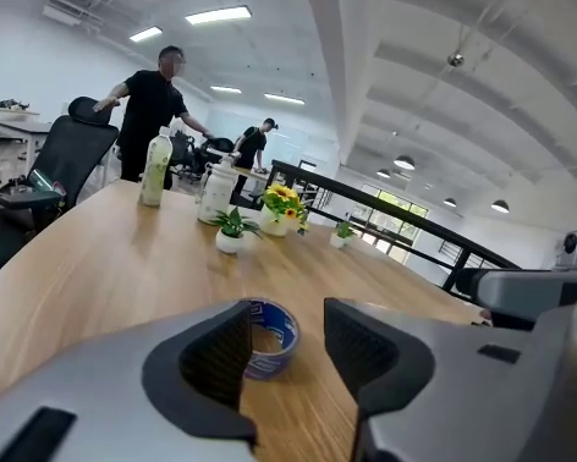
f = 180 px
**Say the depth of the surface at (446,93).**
2.20 m

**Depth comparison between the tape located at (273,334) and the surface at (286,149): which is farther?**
The surface at (286,149)

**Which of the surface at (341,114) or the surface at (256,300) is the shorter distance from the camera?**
The surface at (256,300)

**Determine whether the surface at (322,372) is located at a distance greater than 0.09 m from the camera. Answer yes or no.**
Yes

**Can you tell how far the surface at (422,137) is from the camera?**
3.89 m

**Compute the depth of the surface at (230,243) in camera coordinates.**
0.38 m

